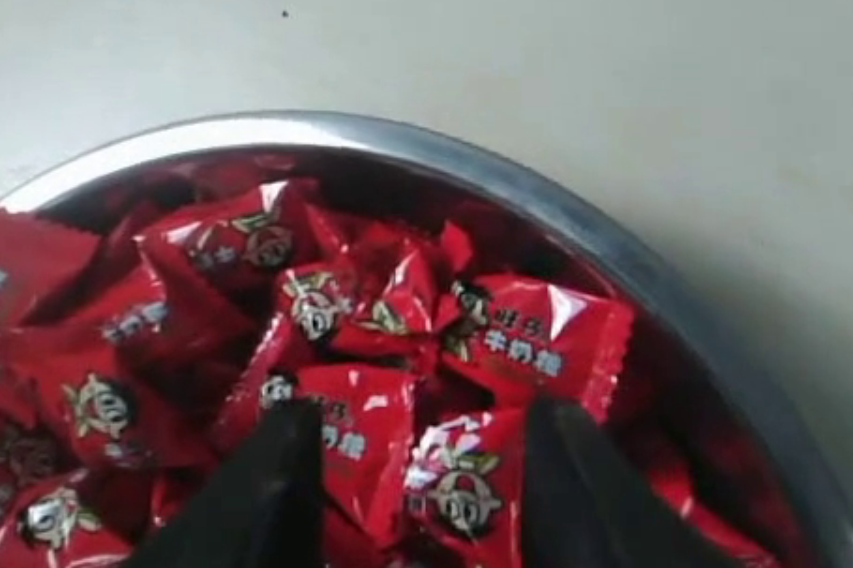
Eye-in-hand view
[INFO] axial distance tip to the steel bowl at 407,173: 6.2 cm.
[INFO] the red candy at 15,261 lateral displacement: Left by 8.2 cm.
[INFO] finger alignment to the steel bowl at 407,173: Left by 0.3 cm; up by 2.0 cm.
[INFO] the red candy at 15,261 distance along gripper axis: 7.4 cm.
